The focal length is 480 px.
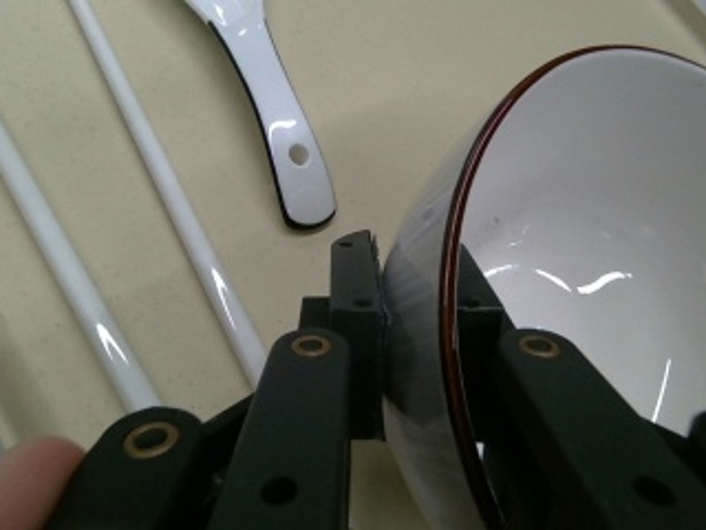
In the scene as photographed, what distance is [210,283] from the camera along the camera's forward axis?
0.413ft

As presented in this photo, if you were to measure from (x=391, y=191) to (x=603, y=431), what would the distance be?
116 mm

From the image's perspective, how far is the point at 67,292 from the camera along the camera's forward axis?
11.2 cm

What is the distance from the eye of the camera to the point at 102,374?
10.9 cm

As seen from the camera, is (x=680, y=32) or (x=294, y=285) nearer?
(x=294, y=285)

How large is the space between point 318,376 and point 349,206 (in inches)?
3.65

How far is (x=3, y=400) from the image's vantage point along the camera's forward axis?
9.9 cm

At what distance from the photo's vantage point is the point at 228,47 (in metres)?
0.145

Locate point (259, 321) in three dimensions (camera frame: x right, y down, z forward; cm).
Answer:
(-2.5, 1.5, 12.8)

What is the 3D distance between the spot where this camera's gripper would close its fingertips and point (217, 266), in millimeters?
47

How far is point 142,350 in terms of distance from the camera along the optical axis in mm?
114

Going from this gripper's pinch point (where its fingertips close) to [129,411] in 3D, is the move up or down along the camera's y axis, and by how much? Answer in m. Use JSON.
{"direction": "down", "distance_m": 0.026}

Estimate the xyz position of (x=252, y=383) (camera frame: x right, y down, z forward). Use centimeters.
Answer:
(-2.5, 3.0, 12.0)

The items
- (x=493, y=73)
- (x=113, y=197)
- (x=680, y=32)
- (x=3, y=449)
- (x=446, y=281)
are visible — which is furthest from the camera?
(x=680, y=32)

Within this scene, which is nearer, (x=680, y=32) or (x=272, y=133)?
(x=272, y=133)

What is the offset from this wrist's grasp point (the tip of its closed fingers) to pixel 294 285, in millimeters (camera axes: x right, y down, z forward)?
(-25, -2, 22)

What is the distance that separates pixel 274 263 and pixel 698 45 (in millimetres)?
301

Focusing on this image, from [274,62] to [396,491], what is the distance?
12.9 centimetres

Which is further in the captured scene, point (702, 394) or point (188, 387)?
point (702, 394)

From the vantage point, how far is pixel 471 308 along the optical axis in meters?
0.080

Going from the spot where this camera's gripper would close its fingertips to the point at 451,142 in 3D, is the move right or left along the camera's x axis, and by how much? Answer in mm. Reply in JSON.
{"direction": "right", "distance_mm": 29}

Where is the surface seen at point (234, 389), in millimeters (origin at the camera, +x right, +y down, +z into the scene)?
(-30, 31, 119)

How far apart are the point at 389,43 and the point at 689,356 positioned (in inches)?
6.11

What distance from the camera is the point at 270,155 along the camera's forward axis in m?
0.138

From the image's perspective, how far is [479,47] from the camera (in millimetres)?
209

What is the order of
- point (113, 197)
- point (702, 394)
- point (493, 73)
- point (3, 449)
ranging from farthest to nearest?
point (493, 73), point (702, 394), point (113, 197), point (3, 449)
